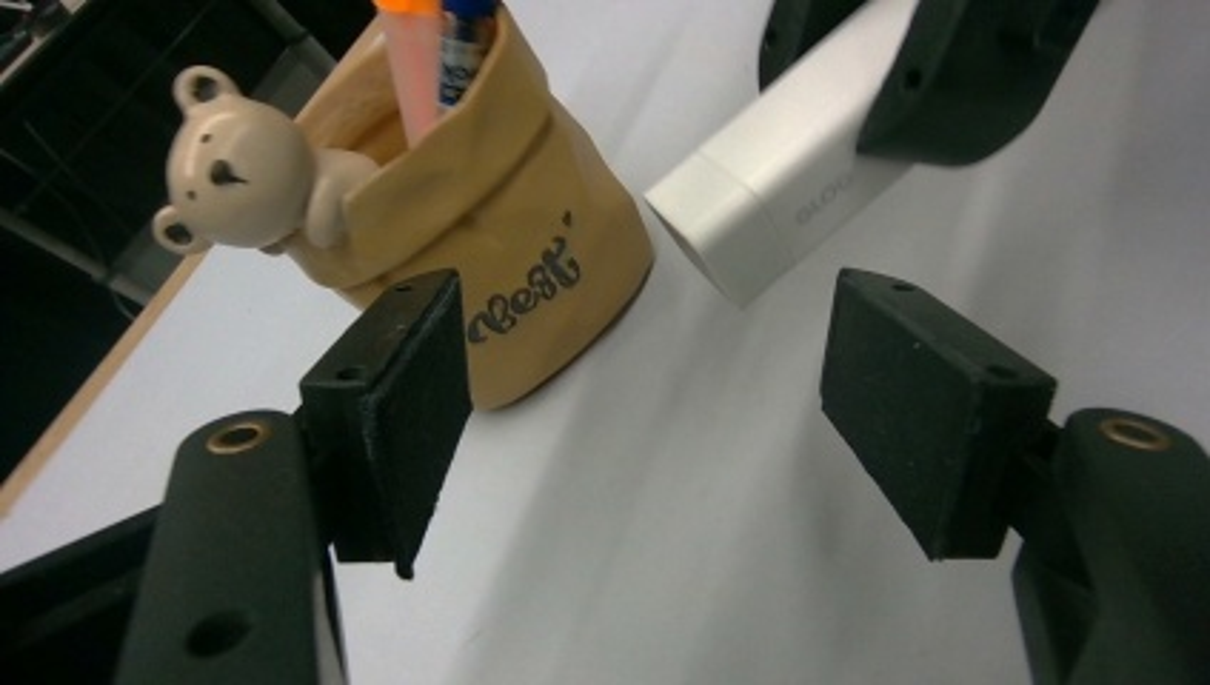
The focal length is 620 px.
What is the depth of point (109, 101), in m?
1.53
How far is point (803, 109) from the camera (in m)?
0.09
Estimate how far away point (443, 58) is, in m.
0.14
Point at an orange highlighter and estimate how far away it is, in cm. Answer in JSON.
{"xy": [420, 47], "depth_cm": 14.3}
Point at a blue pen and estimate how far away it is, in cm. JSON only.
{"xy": [469, 35], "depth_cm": 13.4}
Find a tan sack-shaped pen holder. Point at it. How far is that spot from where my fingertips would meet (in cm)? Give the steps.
Where the fingertips would meet: at (659, 353), depth ≈ 11.2 cm
Tan sack-shaped pen holder: at (500, 204), depth ≈ 13.8 cm
Forward = object depth - fingertip depth = 13.8 - 11.2 = 2.6 cm
Right of the fingertips ≈ -3.3 cm
Down from the fingertips ≈ -3.3 cm
Straight-line distance = √(forward² + right² + down²) = √(2.6² + (-3.3)² + (-3.3)²) = 5.3 cm
